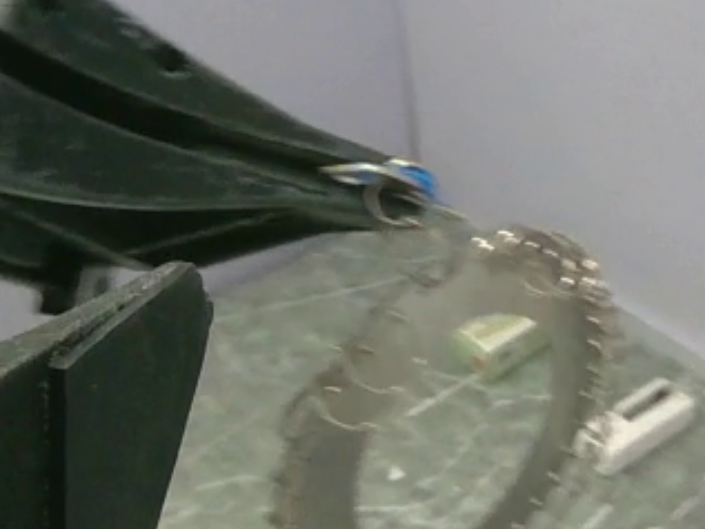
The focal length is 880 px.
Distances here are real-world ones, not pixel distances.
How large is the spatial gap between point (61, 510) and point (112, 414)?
0.59 inches

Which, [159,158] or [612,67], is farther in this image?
[612,67]

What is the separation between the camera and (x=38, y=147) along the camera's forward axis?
19.2 centimetres

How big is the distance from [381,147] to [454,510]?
483 millimetres

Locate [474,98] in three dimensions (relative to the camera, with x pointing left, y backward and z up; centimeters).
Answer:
(-13.2, -93.2, 17.9)

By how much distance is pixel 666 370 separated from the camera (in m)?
0.78

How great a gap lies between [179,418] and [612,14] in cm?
66.5

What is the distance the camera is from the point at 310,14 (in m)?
0.91

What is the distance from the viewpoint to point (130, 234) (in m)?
0.24

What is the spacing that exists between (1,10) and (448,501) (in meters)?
0.59

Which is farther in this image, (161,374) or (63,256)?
(63,256)

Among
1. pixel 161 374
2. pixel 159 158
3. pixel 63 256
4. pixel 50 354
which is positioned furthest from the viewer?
pixel 63 256

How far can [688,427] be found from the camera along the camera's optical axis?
28.31 inches

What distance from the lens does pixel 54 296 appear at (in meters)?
0.25

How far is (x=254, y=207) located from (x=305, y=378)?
62.0cm

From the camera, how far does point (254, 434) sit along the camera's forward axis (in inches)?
31.16

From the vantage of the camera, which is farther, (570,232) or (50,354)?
(570,232)

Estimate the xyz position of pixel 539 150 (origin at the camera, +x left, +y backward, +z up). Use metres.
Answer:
(-0.191, -0.878, 0.117)

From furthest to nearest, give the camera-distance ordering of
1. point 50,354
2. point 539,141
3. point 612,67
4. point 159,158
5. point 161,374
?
point 539,141, point 612,67, point 159,158, point 161,374, point 50,354

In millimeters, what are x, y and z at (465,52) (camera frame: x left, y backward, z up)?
(-119, -907, 225)

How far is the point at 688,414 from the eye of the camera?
0.71 m

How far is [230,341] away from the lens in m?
0.90

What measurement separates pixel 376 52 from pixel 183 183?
0.80m
